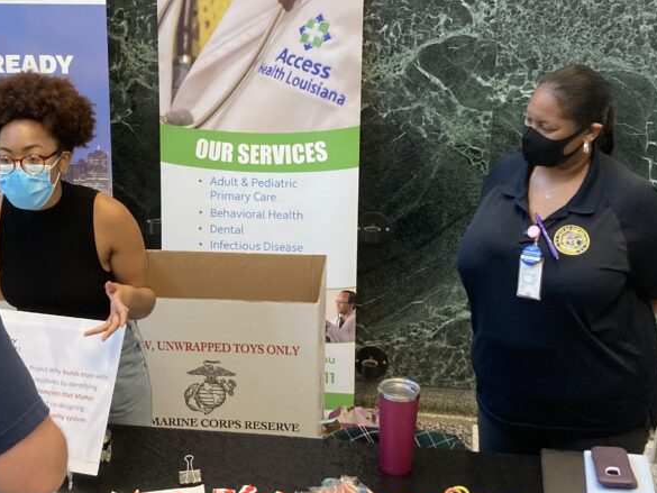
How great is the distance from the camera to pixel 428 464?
1.71 meters

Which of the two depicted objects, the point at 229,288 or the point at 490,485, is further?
the point at 229,288

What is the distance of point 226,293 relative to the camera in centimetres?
261

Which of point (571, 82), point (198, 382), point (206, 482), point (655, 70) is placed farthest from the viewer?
point (655, 70)

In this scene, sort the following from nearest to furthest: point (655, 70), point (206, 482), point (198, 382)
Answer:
1. point (206, 482)
2. point (198, 382)
3. point (655, 70)

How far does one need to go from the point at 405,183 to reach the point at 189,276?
117 centimetres

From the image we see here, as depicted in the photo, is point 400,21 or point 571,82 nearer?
point 571,82

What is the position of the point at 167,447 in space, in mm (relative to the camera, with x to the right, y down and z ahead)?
(-350, 437, 1756)

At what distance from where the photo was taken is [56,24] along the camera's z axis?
3214 millimetres

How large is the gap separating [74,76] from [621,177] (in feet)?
7.38

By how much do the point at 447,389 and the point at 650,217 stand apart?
187 cm

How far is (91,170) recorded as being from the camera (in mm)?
3337

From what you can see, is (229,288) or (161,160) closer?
(229,288)

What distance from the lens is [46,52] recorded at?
324cm

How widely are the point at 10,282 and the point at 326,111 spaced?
156cm

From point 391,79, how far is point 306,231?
720mm

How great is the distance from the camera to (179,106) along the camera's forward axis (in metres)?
3.27

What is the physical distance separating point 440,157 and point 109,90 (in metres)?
1.43

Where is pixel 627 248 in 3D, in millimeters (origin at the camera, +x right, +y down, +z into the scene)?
(693, 4, 1901)

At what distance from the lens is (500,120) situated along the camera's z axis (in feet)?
10.7

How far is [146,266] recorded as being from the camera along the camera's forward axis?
6.83 feet

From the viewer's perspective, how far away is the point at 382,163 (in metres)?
3.38

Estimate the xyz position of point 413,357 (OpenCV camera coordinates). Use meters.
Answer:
(0.37, 0.49, 3.58)
